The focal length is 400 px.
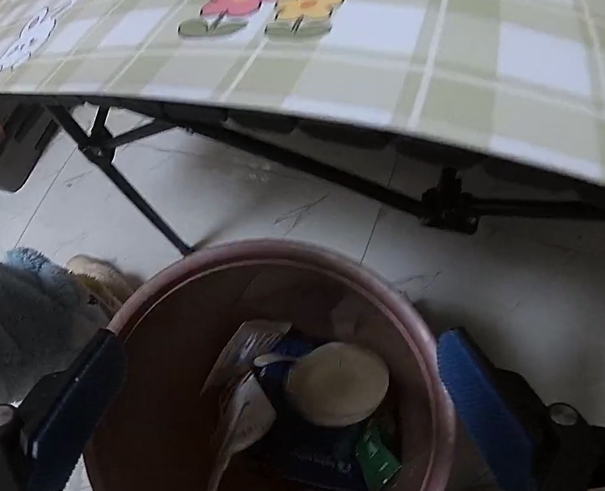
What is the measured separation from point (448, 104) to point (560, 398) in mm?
559

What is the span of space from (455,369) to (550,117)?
0.265 ft

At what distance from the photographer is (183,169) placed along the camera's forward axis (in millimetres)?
792

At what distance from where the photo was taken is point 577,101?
102 millimetres

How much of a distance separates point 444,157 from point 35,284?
1.474ft

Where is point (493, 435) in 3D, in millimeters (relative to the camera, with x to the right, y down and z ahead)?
(45, 45, 79)

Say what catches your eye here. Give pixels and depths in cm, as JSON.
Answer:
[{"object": "round beige lid", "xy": [337, 385], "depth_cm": 38.3}, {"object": "trash bin", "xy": [437, 430], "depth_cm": 21.1}]

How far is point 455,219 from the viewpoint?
0.959 feet

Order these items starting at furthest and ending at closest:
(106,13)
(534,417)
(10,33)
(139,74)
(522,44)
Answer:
(10,33)
(106,13)
(139,74)
(522,44)
(534,417)

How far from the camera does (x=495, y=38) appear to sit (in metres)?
0.120

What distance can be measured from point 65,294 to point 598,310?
2.496 ft

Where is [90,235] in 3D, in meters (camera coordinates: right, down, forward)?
(-0.454, -0.018, 0.774)

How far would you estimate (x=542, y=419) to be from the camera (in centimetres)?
7.1

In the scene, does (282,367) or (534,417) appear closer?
(534,417)

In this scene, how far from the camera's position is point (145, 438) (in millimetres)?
299

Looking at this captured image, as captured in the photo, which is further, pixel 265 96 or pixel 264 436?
pixel 264 436

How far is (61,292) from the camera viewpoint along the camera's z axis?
16.27 inches

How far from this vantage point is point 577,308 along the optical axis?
0.513 m
